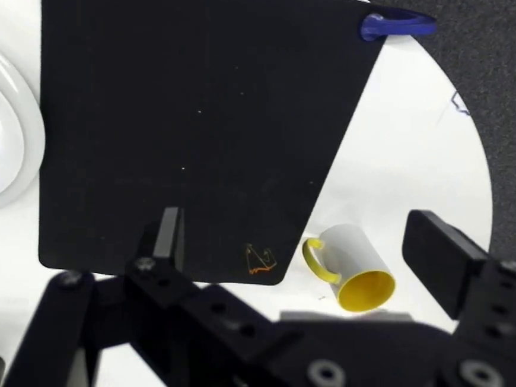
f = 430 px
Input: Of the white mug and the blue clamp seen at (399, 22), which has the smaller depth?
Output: blue clamp
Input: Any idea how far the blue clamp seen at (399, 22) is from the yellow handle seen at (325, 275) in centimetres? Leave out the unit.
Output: 32.8
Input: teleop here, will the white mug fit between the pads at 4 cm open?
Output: No
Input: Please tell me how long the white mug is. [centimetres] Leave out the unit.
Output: 12.4
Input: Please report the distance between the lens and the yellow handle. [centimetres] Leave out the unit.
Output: 59.2
